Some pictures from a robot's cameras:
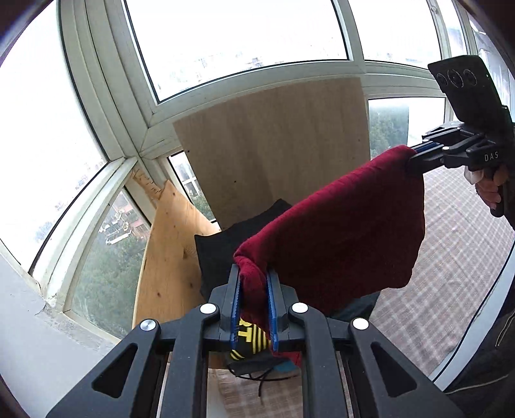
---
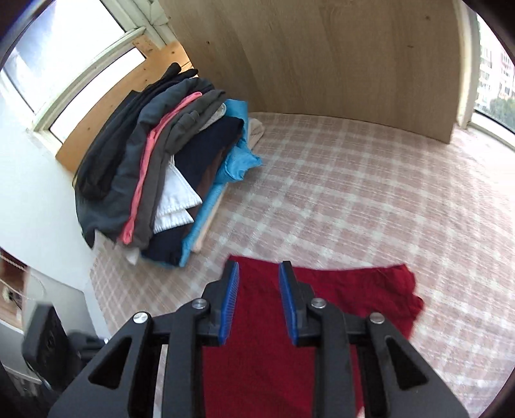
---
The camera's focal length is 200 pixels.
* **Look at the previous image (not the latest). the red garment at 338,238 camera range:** 0.132 m
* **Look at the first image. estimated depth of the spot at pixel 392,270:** 0.143 m
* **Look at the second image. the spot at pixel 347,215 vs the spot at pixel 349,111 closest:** the spot at pixel 347,215
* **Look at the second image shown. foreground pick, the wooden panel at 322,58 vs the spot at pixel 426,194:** the spot at pixel 426,194
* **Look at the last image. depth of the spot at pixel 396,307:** 0.148 m
